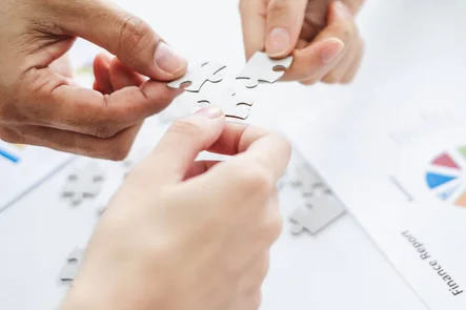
- What's the camera's distance to the interlocking puzzle piece at (199, 77) (millimeters)?
- ~474mm
